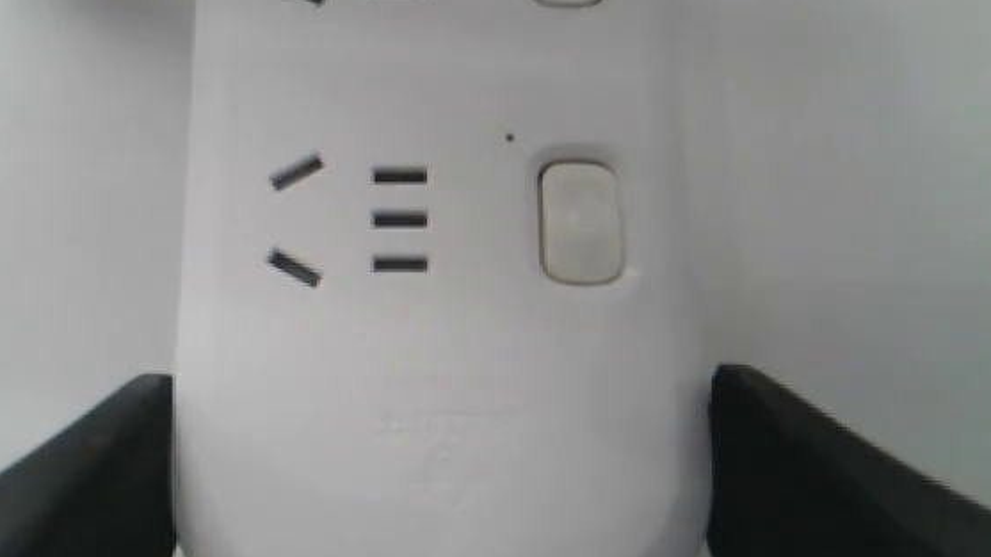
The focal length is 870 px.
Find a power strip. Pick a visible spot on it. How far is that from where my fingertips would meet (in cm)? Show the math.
Where the fingertips would meet: pixel (446, 469), depth ≈ 12.0 cm
Power strip: pixel (438, 454), depth ≈ 10.1 cm
Ahead = object depth - fingertip depth = 10.1 - 12.0 = -1.9 cm
Right of the fingertips ≈ -0.1 cm
Down from the fingertips ≈ -0.7 cm
Straight-line distance = sqrt(ahead^2 + right^2 + down^2) = sqrt((-1.9)^2 + (-0.1)^2 + (-0.7)^2) = 2.0 cm
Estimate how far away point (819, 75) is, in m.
0.157
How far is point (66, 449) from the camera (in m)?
0.095
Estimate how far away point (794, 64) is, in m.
0.158
